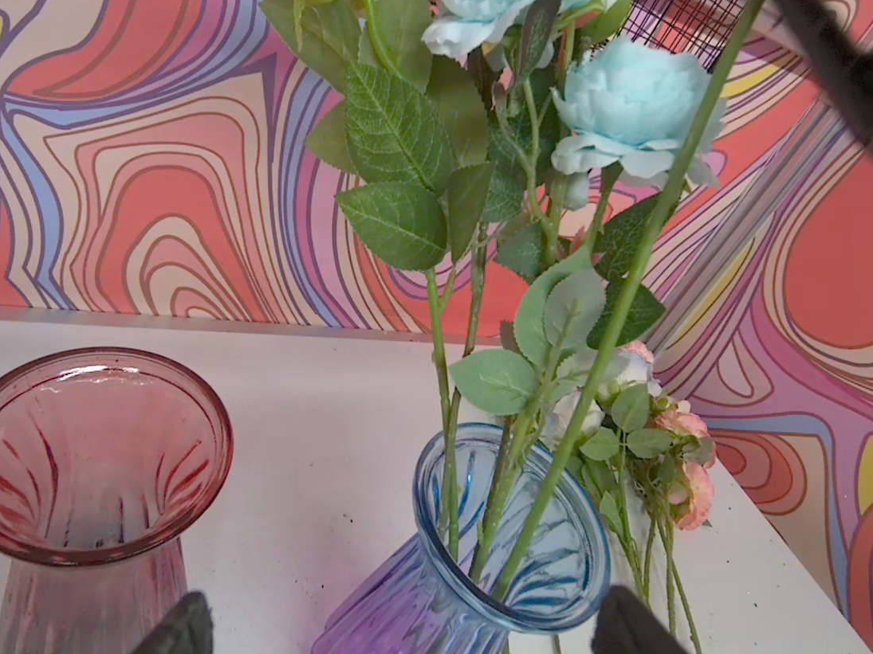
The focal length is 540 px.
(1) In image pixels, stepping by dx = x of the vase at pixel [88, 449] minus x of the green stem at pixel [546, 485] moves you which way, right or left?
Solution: left
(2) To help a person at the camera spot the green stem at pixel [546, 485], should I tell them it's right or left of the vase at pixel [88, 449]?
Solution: right
